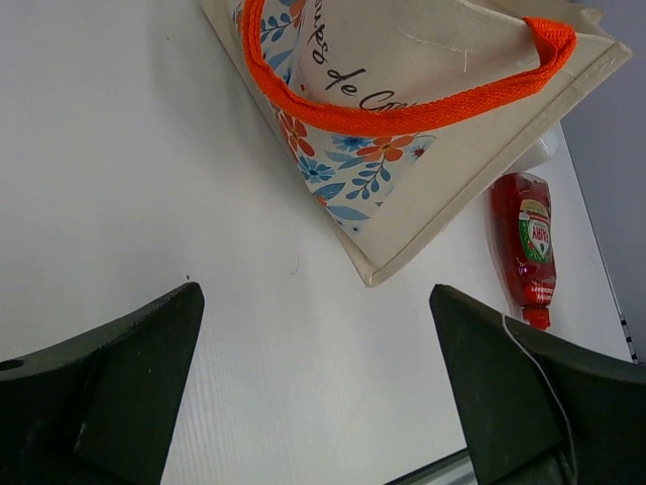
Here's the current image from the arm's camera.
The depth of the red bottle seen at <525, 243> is 49.5 cm.
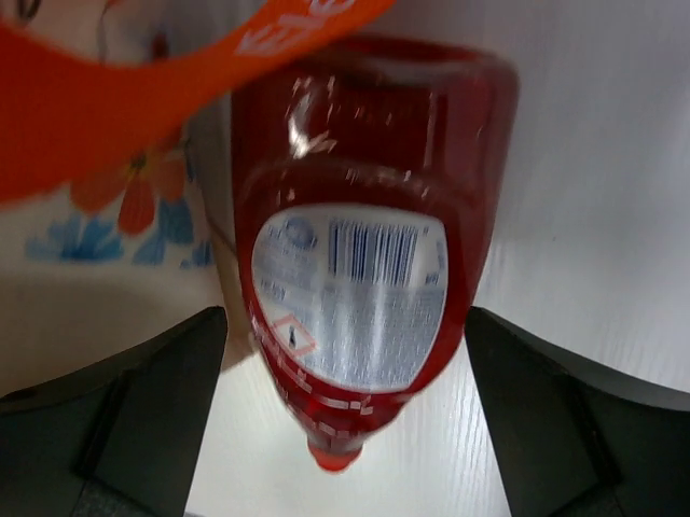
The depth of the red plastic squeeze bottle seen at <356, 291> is 14.1 cm.
